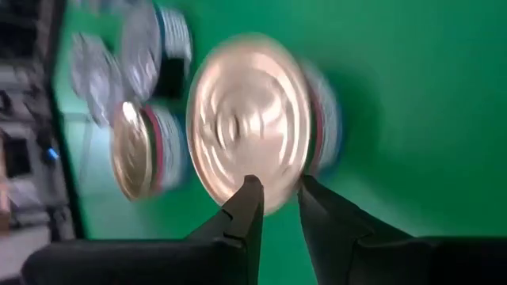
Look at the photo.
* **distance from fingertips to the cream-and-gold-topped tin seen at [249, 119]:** 3.6 cm
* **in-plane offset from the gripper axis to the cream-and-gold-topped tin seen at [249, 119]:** left by 1.3 cm; up by 2.5 cm
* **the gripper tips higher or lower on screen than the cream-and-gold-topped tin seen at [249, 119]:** lower
